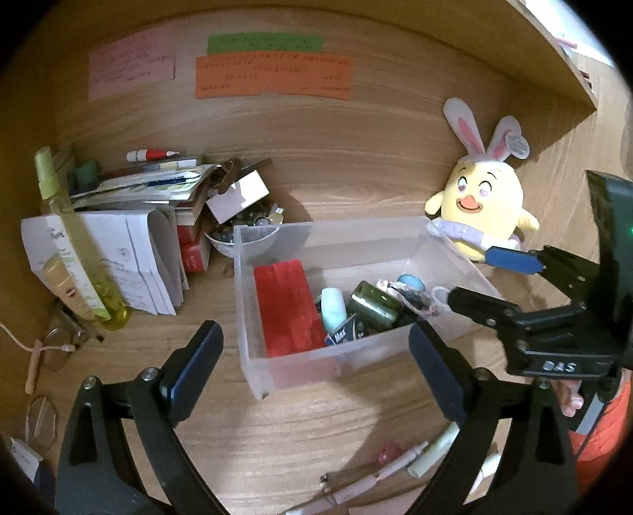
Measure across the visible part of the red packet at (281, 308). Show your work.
Real size: about 5.4 cm
Opposite edges: (260, 313), (314, 302)
Apparent size = sqrt((314 - 260)^2 + (313 - 302)^2) = 55 px
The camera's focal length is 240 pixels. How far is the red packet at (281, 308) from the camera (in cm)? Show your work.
Depth = focal length * real size / apparent size = 240 * 5.4 / 55 = 23.6 cm
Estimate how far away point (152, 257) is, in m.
0.188
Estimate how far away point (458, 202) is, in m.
0.338
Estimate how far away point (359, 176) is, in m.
0.372
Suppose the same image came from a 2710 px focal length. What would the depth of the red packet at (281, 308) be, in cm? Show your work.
Depth = focal length * real size / apparent size = 2710 * 5.4 / 55 = 266.1 cm
